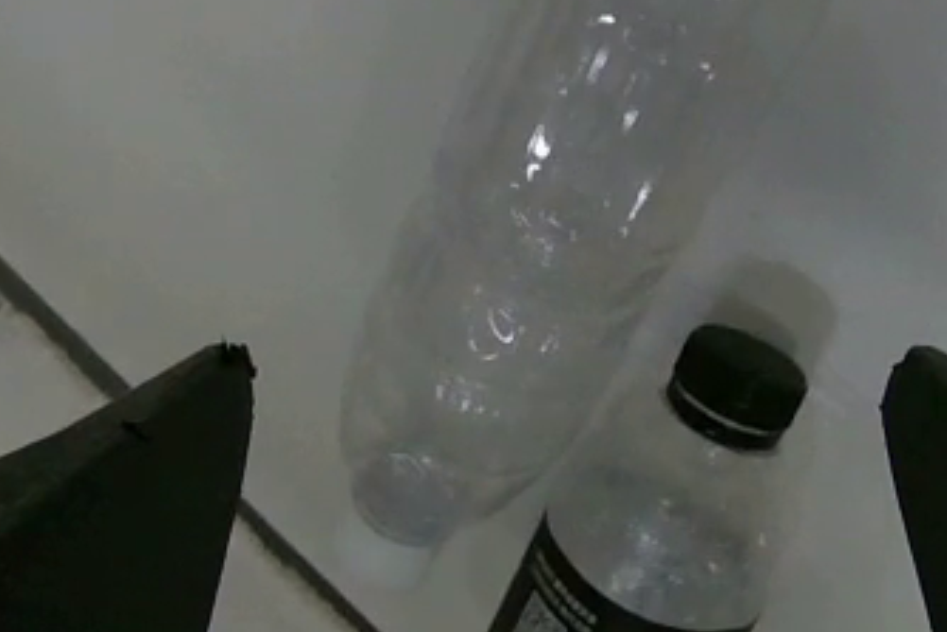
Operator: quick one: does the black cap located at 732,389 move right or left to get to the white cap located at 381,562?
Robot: Left
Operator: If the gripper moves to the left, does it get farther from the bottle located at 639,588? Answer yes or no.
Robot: Yes
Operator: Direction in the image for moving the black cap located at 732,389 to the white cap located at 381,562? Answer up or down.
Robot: Down
